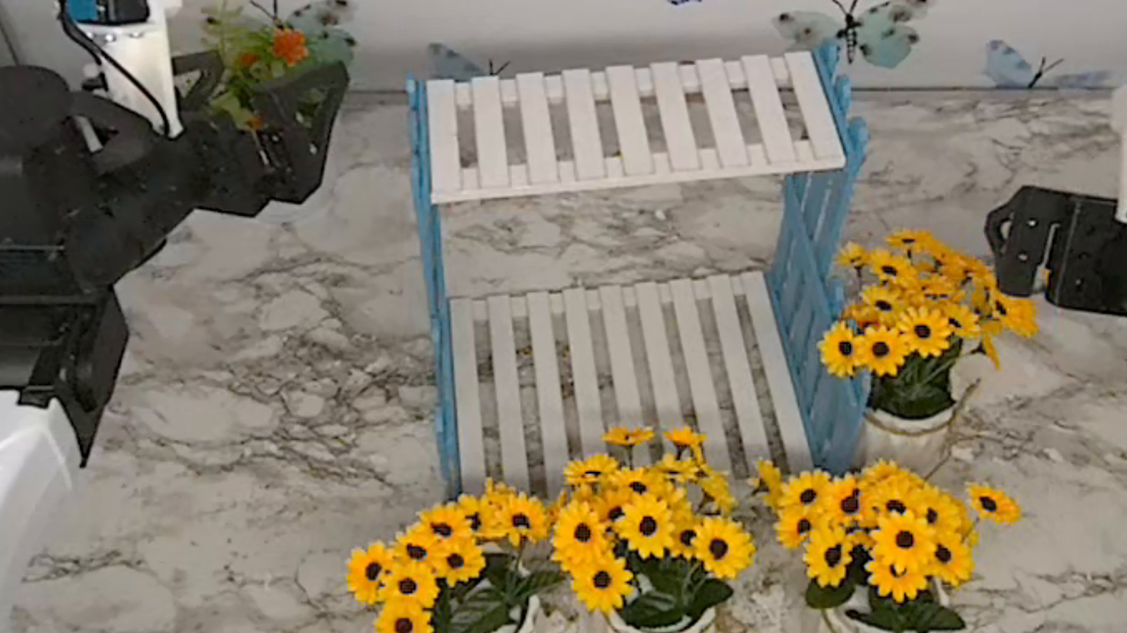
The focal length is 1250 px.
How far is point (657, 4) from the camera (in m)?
1.20
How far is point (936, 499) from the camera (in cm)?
79.5
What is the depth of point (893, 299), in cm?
88.6
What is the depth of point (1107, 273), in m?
0.72
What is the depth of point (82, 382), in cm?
56.3
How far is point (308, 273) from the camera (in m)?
1.11
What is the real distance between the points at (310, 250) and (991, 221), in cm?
59.3
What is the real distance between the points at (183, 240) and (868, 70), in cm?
67.8
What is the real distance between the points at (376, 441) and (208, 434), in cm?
13.4
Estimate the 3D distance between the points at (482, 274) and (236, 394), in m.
0.23
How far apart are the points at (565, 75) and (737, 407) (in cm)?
31.4
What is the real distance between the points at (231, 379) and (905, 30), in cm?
70.7
